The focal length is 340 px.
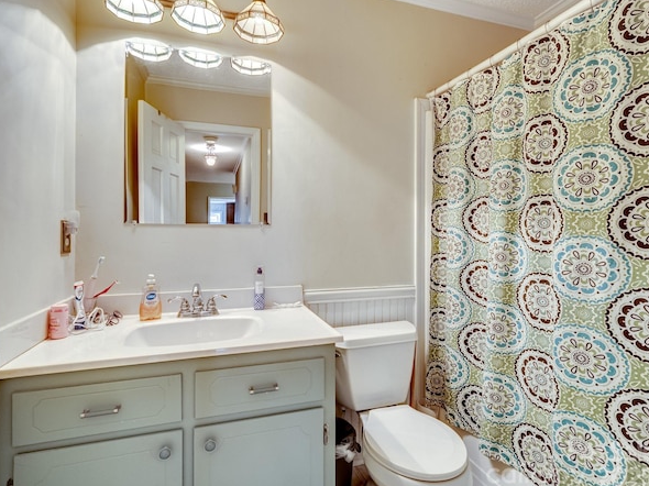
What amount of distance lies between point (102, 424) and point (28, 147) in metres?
0.86

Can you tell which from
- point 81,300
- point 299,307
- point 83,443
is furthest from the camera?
point 299,307

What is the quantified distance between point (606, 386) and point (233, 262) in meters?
1.42

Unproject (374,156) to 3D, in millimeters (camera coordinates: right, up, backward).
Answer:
(264, 454, -1782)

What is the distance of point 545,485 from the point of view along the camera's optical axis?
1.21 meters

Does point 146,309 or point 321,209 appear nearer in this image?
point 146,309

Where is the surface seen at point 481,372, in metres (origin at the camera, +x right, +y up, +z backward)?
(0.70, -0.58, -1.52)

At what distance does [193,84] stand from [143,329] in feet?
3.49

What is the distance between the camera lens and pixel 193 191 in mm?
1520

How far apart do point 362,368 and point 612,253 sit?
3.28ft

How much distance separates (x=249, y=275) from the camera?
159cm

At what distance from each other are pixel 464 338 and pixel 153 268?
144 centimetres

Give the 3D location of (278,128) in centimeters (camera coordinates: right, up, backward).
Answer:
(-22, 55, -162)

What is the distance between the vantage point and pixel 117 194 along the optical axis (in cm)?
143

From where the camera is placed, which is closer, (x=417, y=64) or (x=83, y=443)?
(x=83, y=443)

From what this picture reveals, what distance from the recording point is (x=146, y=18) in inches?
55.3

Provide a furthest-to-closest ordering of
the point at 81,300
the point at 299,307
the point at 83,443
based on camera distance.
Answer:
the point at 299,307, the point at 81,300, the point at 83,443

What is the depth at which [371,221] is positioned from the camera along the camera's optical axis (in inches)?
70.2

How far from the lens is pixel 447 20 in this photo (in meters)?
1.90

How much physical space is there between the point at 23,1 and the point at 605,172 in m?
1.82

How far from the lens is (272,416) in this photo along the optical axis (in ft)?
3.67

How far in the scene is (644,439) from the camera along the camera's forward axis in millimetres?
929

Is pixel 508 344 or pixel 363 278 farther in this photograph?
pixel 363 278
